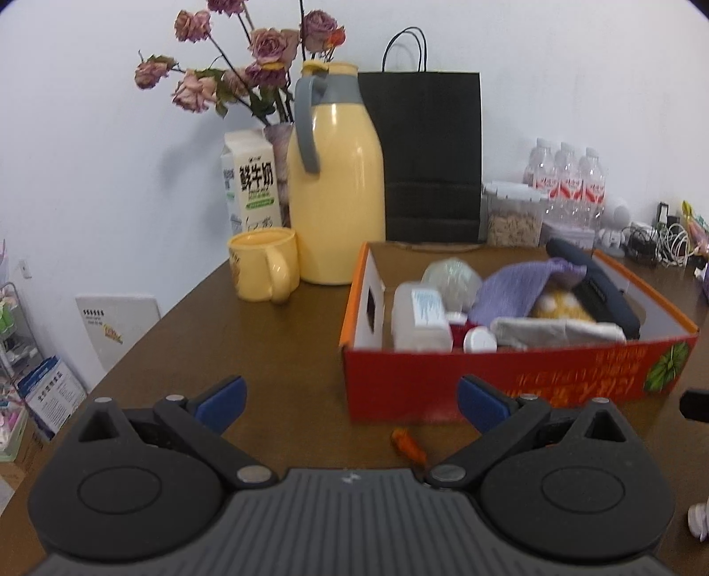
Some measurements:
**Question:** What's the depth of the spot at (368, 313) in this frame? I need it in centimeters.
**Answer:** 29.9 centimeters

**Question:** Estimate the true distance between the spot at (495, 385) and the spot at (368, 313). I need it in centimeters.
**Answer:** 13.3 centimeters

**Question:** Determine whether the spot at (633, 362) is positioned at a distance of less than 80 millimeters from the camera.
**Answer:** no

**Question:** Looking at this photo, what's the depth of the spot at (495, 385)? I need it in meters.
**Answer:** 0.204 meters

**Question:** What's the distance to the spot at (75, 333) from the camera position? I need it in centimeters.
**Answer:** 96.0 centimeters

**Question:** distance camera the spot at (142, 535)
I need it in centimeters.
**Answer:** 3.4 centimeters

